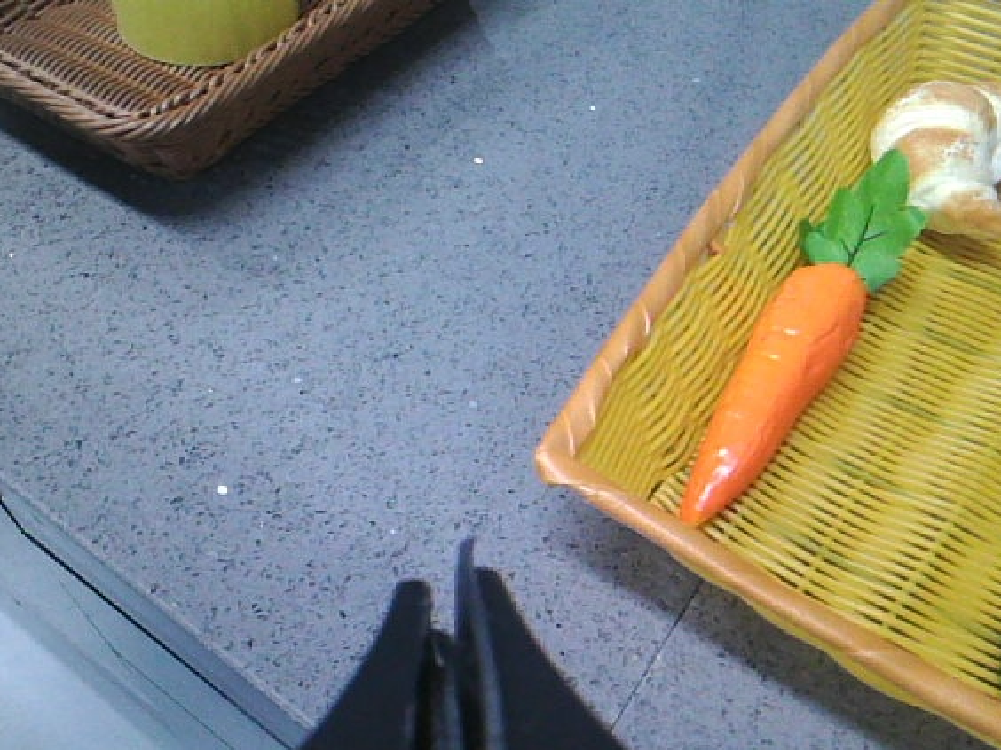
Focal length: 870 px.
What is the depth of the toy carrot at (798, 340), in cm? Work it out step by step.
True size ≈ 3.7 cm
Opposite edges: (760, 317), (839, 365)
Size in the image = √((839 − 760)² + (365 − 317)²) = 92 px
Depth = focal length × true size ÷ size in the image = 870 × 3.7 ÷ 92 = 35.0 cm
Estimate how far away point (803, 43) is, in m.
0.560
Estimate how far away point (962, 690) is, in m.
0.249
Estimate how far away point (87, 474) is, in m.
0.362
